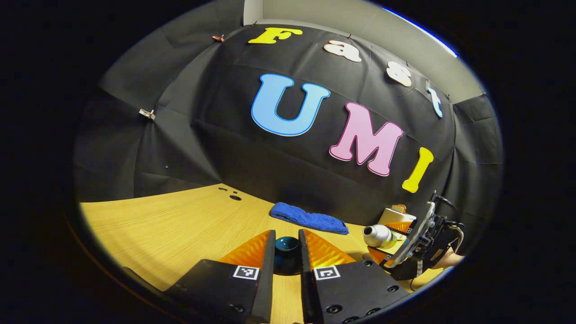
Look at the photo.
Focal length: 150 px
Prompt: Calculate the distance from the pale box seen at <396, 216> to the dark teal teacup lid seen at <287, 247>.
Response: 70.8 centimeters

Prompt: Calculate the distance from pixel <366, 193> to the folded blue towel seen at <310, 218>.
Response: 32.0 centimeters

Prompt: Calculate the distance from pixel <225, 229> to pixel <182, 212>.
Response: 12.4 centimeters

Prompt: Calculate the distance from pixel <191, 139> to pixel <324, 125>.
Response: 64.3 centimeters

